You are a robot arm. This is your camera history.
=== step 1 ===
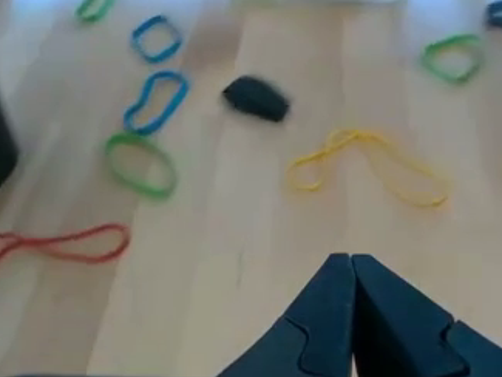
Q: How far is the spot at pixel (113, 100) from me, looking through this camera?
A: 41.8cm
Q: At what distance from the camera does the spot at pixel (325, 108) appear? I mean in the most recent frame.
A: 38.7cm
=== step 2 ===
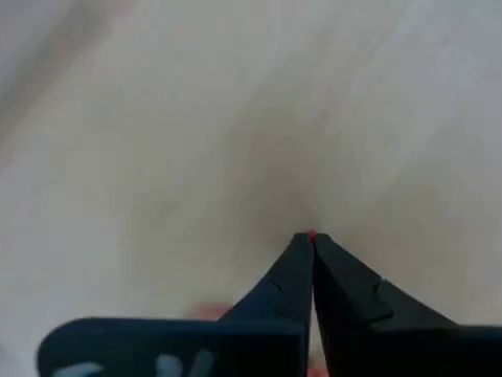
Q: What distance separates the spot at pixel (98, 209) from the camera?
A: 10.6cm
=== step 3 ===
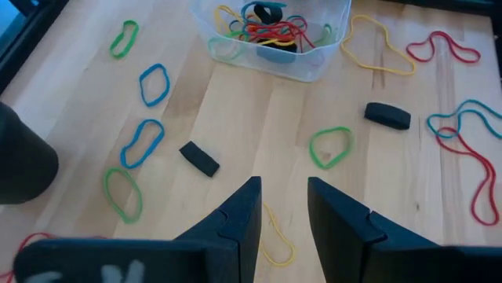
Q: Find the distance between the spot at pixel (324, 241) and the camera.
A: 8.3cm
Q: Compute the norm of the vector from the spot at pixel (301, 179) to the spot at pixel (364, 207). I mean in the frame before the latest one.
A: 2.1cm
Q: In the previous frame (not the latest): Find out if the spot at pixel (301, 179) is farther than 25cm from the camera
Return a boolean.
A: False
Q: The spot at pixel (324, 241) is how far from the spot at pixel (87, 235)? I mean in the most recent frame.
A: 31.1cm
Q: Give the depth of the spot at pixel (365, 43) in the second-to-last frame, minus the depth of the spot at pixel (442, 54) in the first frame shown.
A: -32.2cm
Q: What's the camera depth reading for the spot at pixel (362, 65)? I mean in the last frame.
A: 38.4cm
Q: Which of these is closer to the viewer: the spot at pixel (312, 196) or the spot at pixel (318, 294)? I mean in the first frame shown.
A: The spot at pixel (318, 294)
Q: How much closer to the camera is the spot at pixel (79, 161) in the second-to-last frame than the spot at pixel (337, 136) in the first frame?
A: 26.2cm
